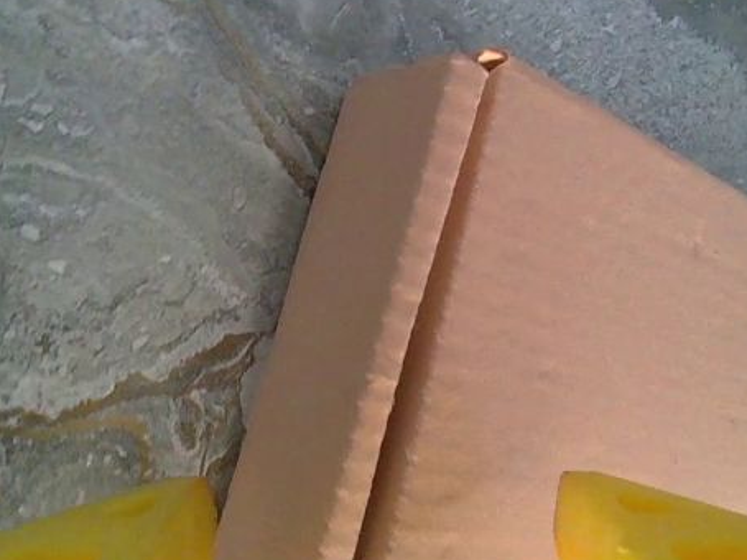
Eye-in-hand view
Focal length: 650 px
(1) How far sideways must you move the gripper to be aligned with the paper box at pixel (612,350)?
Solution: 4.1 centimetres right
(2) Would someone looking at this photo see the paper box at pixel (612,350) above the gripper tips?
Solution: yes
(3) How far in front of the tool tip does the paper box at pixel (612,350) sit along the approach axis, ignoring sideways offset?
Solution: 2.9 centimetres
